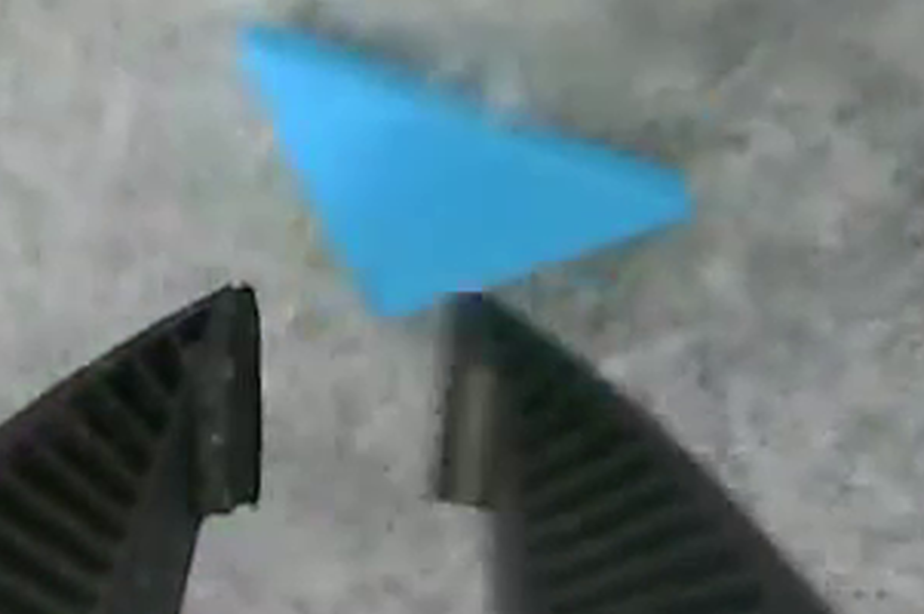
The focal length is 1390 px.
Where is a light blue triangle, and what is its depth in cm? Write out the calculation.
Location: (440, 198)
Endpoints: (396, 314), (474, 104)
Apparent size = √((474 - 396)² + (314 - 104)²) = 224 px
Physical size ≈ 2.4 cm
Depth = focal length × physical size / apparent size = 1390 × 2.4 / 224 = 14.9 cm
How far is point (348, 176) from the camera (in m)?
0.138
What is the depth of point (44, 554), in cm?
9.1
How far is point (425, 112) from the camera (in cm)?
13.5
